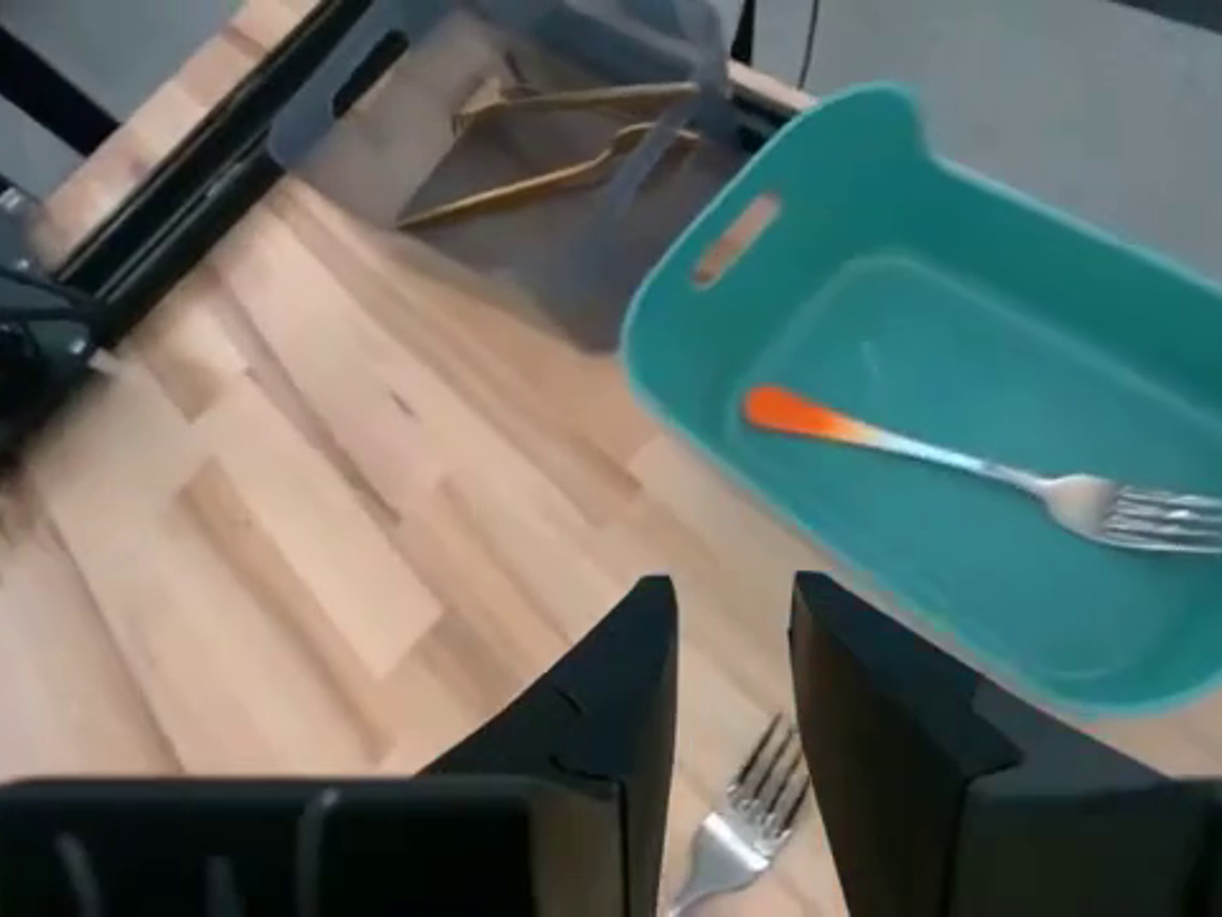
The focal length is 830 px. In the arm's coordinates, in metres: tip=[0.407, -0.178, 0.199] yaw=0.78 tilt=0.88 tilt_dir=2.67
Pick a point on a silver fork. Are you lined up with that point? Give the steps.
Silver fork: at (747, 831)
Spot straight below the gripper: (902, 767)
Offset right in the picture ~ -0.054 m
Offset up in the picture ~ -0.019 m
Picture right, in the arm's axes = (cos(yaw), sin(yaw)) = (cos(0.78), sin(0.78)) = (0.711, 0.703)
Picture up, in the arm's axes = (-sin(yaw), cos(yaw)) = (-0.703, 0.711)
Move = offset right * picture right + offset up * picture up = -0.054 * (0.711, 0.703) + (-0.019) * (-0.703, 0.711) = (-0.025, -0.051) m
New position = tip + move = (0.407, -0.178) + (-0.025, -0.051) = (0.382, -0.229) m
Distance to move = sqrt((-0.025)**2 + (-0.051)**2) = 0.057 m
Lined up (within 0.02 m)? 0.057 >= 0.02, so no
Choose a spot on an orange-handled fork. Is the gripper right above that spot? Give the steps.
Orange-handled fork: at (1131, 518)
Spot straight below the gripper: (902, 767)
Offset right in the picture ~ 0.084 m
Offset up in the picture ~ 0.073 m
Picture right, in the arm's axes = (cos(yaw), sin(yaw)) = (cos(0.78), sin(0.78)) = (0.711, 0.703)
Picture up, in the arm's axes = (-sin(yaw), cos(yaw)) = (-0.703, 0.711)
Move = offset right * picture right + offset up * picture up = 0.084 * (0.711, 0.703) + 0.073 * (-0.703, 0.711) = (0.008, 0.111) m
New position = tip + move = (0.407, -0.178) + (0.008, 0.111) = (0.415, -0.067) m
Distance to move = sqrt(0.008**2 + 0.111**2) = 0.111 m
Lined up (within 0.02 m)? 0.111 >= 0.02, so no
